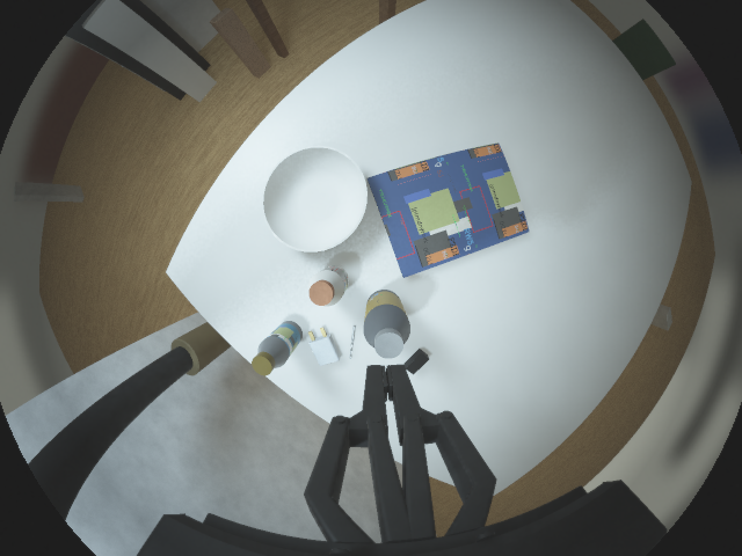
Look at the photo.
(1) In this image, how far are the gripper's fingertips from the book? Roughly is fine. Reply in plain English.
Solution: 11 inches from the fingertips.
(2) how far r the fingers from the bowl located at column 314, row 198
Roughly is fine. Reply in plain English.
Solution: Looks like 12 inches.
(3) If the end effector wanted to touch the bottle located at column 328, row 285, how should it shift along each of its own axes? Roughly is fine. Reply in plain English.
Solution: 2 inches left, 1 inch up and 6 inches forward to get there.
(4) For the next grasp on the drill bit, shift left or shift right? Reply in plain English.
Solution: My answer: left.
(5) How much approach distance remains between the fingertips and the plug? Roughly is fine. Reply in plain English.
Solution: Approximately 9 inches.
